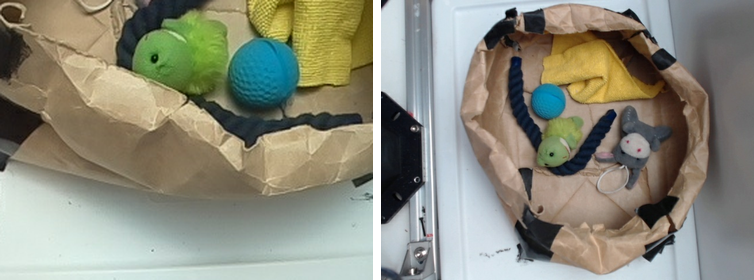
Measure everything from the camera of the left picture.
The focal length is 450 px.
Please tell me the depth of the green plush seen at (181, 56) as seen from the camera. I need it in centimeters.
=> 25.7 centimeters
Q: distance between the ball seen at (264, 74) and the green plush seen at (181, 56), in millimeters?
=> 48 millimeters
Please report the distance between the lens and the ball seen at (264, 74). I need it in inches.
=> 10.4 inches
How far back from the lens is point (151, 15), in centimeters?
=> 28.0 centimeters
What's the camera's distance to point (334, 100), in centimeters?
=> 29.5 centimeters
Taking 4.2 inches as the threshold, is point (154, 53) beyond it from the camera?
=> Yes
